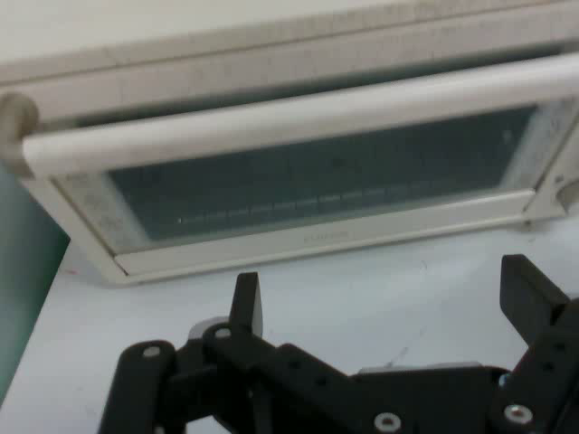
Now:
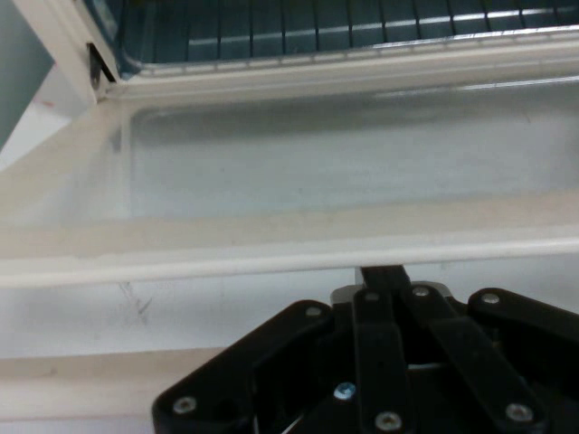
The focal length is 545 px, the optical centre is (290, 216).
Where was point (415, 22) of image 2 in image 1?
[340, 197]
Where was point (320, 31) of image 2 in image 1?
[274, 207]
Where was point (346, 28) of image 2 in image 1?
[292, 204]
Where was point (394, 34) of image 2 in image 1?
[326, 207]
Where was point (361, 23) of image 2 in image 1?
[302, 199]
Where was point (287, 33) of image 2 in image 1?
[250, 210]
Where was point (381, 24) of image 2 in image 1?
[316, 200]
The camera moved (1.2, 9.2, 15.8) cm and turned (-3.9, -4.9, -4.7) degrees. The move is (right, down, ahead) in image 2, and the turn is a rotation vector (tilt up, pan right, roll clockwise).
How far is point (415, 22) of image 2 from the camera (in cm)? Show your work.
Same point in image 1: (340, 197)
Lens distortion: small
With the camera's turn undone = (340, 197) rotated by (3.9, 4.9, 4.7) degrees = (391, 165)
Shift in y = 165 - 22 = 143 px
Pixels from centre = 165 - 216 = -51 px
Depth = (focal length * move down - pixels from centre * move ahead) / shift = (545 * 9.2 - (-51) * 15.8) / 143 = (5014 - (-805.8)) / 143 = 5819.8 / 143 = 40.7 cm
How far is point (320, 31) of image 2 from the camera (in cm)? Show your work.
Same point in image 1: (274, 207)
Lens distortion: small
With the camera's turn undone = (274, 207) rotated by (3.9, 4.9, 4.7) degrees = (323, 170)
Shift in y = 170 - 31 = 139 px
Pixels from centre = 170 - 216 = -46 px
Depth = (focal length * move down - pixels from centre * move ahead) / shift = (545 * 9.2 - (-46) * 15.8) / 139 = (5014 - (-726.8)) / 139 = 5740.8 / 139 = 41.3 cm
